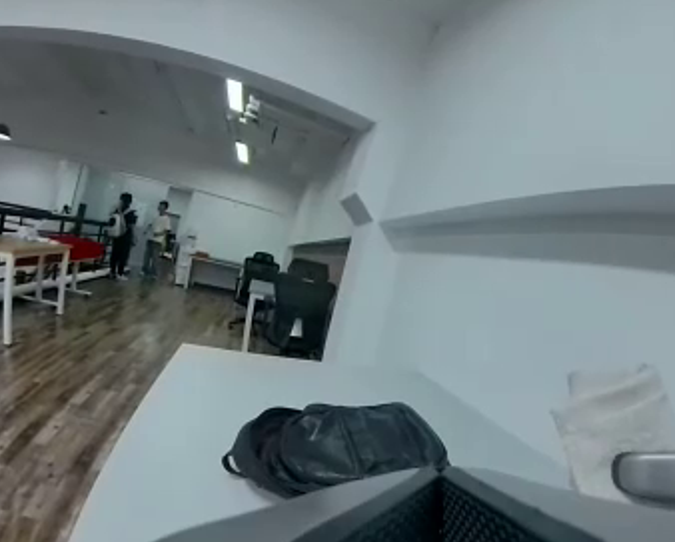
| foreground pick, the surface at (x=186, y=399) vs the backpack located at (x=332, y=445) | the backpack located at (x=332, y=445) |
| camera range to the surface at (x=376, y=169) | 1.93 m |
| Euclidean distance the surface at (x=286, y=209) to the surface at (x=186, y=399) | 5.69 m |
